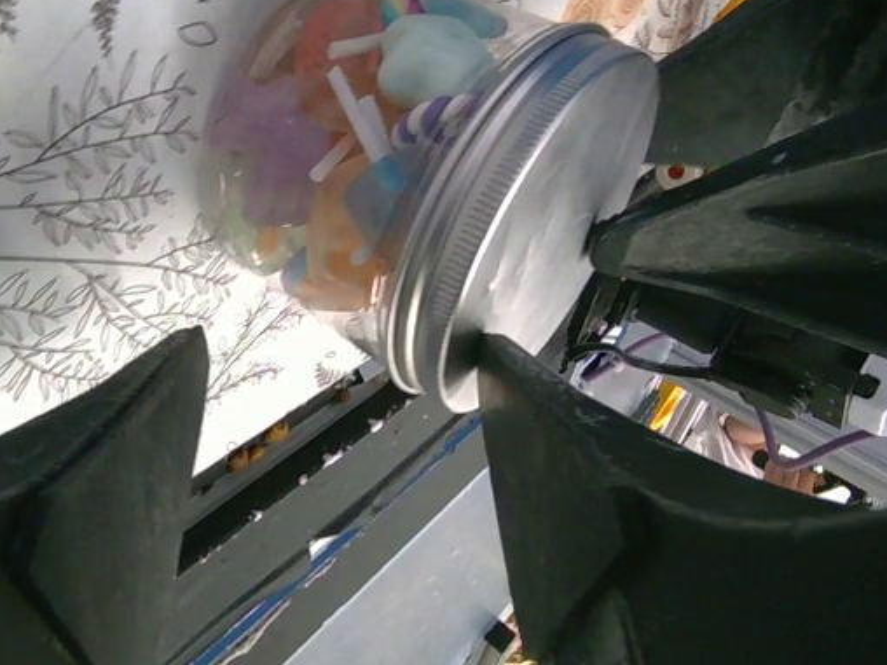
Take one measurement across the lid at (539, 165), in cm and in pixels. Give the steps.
Real size ≈ 7.3 cm
Edge pixels: (427, 391), (605, 35)
Size in the image = √((605 - 427)² + (391 - 35)²) = 398 px
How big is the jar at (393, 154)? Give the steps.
Real size ≈ 8.6 cm
Edge pixels: (227, 71), (583, 249)
Size in the image = √((583 - 227)² + (249 - 71)²) = 398 px
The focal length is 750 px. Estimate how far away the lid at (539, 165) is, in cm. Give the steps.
Depth = focal length × real size / size in the image = 750 × 7.3 / 398 = 13.8 cm
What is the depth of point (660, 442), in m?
0.090
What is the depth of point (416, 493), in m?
0.369
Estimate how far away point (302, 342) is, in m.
0.228
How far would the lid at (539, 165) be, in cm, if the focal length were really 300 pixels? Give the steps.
Depth = focal length × real size / size in the image = 300 × 7.3 / 398 = 5.5 cm
